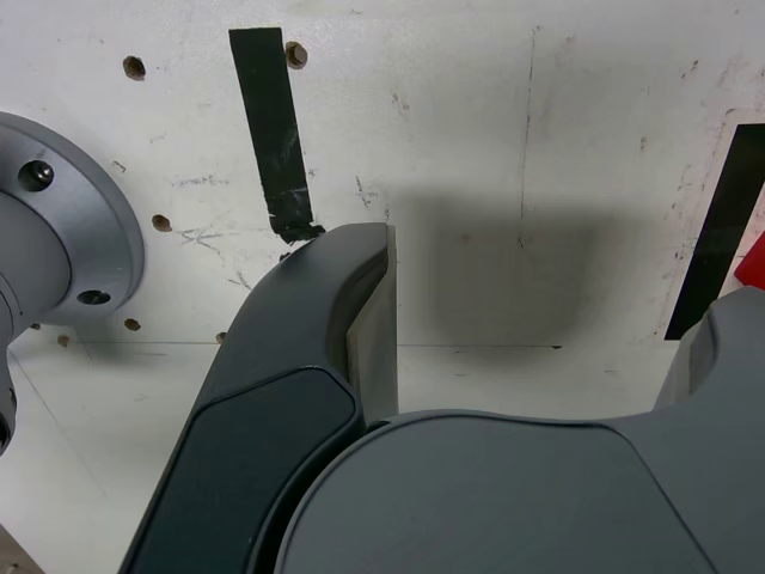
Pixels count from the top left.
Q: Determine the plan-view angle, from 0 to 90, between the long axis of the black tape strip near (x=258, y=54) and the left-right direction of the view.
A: Roughly 83°.
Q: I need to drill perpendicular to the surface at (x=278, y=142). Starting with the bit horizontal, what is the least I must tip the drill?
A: Roughly 90°.
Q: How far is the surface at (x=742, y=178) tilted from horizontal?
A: Roughly 0°.
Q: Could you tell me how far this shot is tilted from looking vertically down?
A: Roughly 34°.
